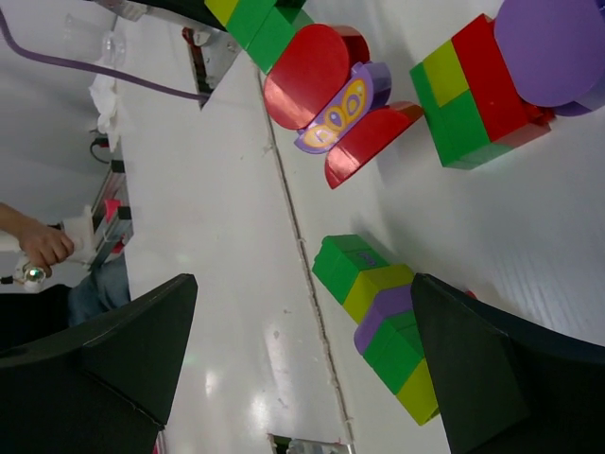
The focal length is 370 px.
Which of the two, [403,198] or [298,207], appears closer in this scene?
[403,198]

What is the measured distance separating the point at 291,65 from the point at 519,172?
14.0 centimetres

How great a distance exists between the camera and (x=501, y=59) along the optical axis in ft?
0.591

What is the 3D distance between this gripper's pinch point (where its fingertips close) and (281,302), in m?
0.234

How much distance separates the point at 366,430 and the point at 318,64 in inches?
10.87

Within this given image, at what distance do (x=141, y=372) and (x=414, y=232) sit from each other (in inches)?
7.93

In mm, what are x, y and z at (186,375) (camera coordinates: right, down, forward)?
(-193, 227, 581)

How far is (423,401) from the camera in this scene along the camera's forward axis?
0.187 metres

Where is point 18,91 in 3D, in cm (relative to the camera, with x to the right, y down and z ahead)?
(-80.2, -38.7, 101.5)

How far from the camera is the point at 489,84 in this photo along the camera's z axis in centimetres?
18.5

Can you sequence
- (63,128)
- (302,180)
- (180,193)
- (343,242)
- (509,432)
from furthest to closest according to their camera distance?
(63,128) → (180,193) → (302,180) → (343,242) → (509,432)

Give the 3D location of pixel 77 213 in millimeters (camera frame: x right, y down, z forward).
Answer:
(-1027, -81, 1628)

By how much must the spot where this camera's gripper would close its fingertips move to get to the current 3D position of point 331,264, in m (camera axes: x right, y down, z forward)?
(0.018, 0.001, 0.109)

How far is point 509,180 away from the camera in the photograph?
0.209 metres

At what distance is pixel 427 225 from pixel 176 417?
58.4 cm

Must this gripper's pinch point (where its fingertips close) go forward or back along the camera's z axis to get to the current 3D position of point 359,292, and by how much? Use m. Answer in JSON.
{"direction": "forward", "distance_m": 0.090}

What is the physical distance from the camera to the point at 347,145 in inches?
8.32

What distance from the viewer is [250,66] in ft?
1.308

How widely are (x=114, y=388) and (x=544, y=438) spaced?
0.300 feet

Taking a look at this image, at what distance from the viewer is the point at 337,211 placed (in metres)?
0.315

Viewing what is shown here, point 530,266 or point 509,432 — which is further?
point 530,266

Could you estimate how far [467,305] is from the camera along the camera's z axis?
0.108 meters

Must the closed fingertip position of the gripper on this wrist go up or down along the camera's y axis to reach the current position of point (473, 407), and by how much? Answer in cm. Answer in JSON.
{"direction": "down", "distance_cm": 2.5}

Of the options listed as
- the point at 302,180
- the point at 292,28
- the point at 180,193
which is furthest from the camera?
the point at 180,193

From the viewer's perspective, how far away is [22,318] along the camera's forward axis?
911 millimetres

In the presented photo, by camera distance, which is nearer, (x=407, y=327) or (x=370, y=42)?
(x=407, y=327)

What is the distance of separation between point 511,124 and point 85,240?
1043 mm
